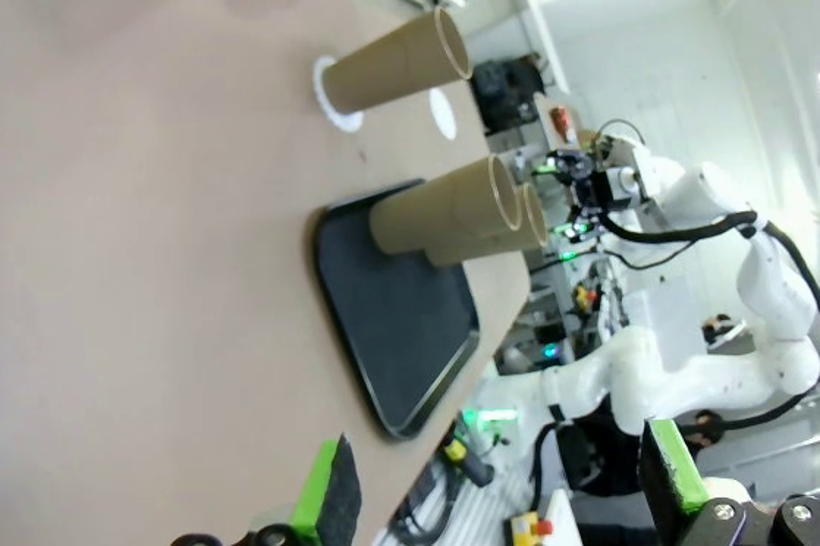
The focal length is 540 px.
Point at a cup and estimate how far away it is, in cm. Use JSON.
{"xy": [423, 56], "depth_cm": 53.9}
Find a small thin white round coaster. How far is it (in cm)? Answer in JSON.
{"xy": [348, 122], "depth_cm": 62.6}
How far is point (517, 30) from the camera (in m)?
3.785
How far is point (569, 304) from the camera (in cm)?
244.1
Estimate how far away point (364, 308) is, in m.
0.558
